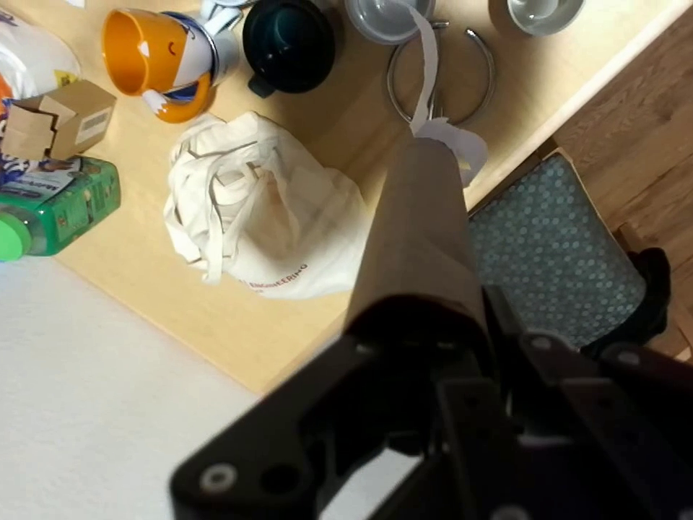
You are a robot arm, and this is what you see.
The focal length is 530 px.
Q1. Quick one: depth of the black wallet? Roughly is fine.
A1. Not found.

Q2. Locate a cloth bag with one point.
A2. x=271, y=224

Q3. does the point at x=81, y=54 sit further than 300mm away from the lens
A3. Yes.

